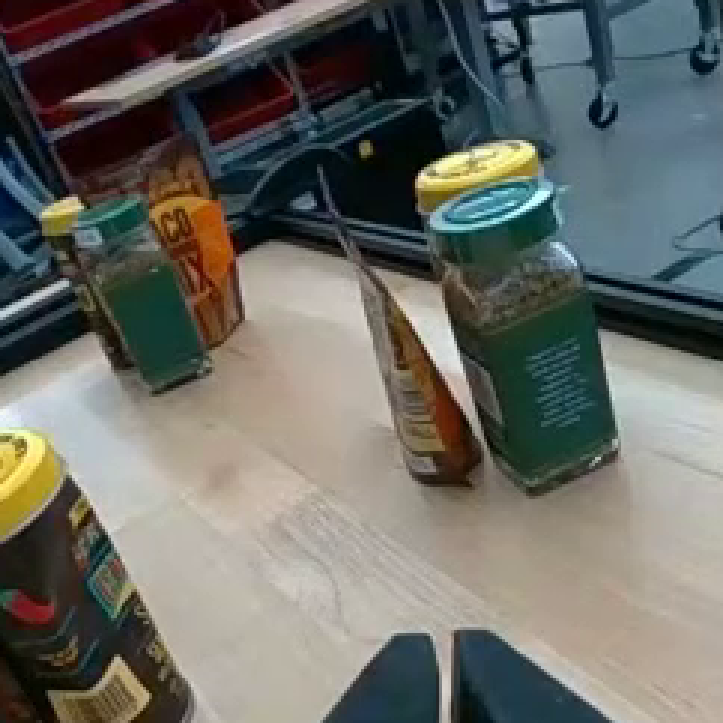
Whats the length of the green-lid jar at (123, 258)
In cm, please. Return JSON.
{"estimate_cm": 11.0}
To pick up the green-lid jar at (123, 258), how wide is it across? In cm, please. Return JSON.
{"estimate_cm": 4.4}
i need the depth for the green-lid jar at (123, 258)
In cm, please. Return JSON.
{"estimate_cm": 53.9}
